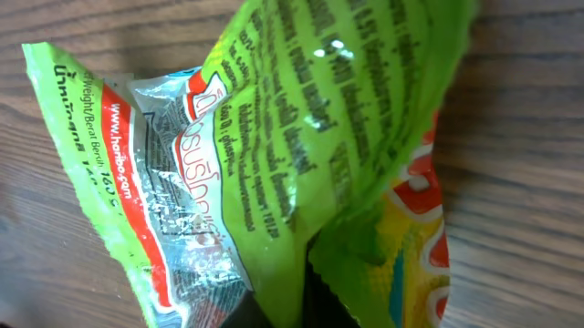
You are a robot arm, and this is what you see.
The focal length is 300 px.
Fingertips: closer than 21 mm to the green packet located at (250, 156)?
no
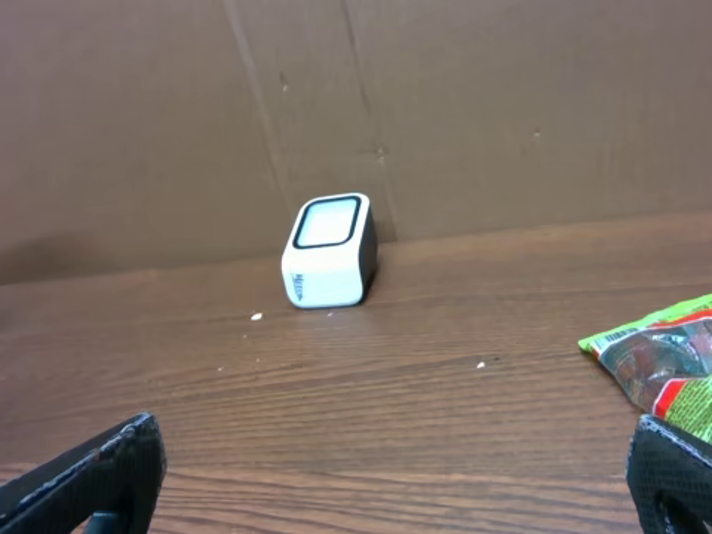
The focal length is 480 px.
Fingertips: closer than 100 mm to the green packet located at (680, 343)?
no
